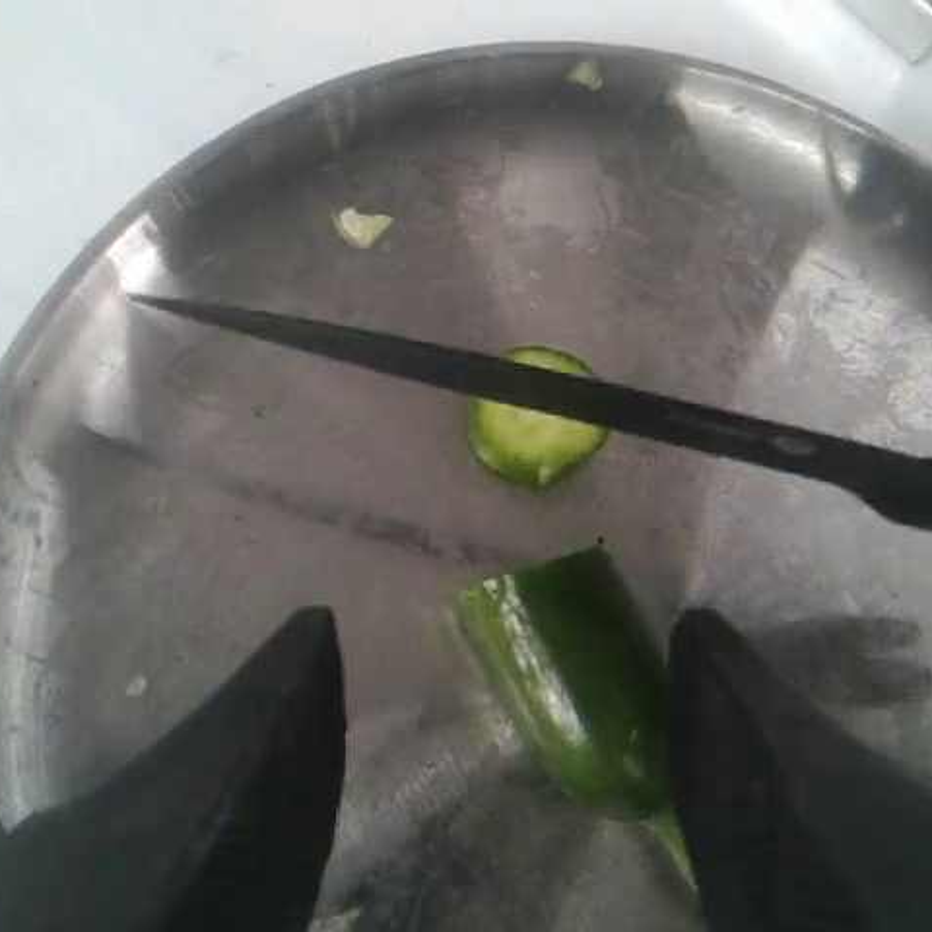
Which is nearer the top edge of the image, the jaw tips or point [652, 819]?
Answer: The jaw tips are closer to the top edge than point [652, 819].
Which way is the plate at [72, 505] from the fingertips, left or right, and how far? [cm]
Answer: About 7.6 centimetres to the left.
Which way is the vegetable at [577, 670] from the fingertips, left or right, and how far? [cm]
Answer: About 1.1 centimetres to the right.
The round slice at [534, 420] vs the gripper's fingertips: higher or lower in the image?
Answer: The round slice at [534, 420] is higher in the image.
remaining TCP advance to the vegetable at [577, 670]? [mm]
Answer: Around 28 millimetres forward.
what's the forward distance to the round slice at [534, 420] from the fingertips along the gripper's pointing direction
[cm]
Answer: About 7.1 centimetres, forward only.
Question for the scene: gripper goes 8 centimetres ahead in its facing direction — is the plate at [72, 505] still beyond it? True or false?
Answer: False.
